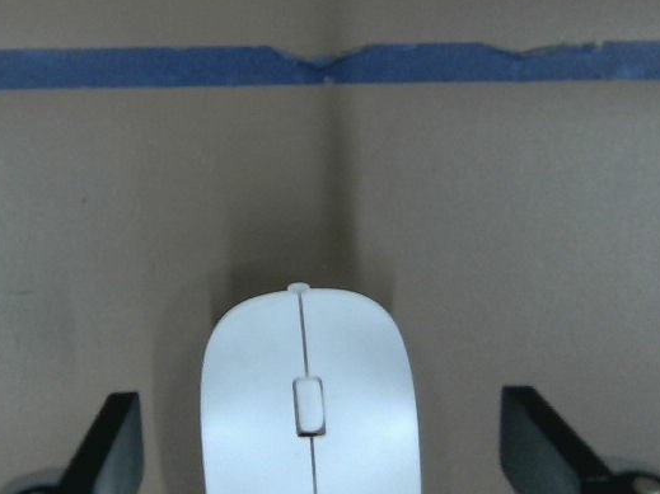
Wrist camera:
How far across, left or right, is the mouse @ (308, 391) from the jaws? Reply in plain English.
Answer: Something like 0.1 inches left.
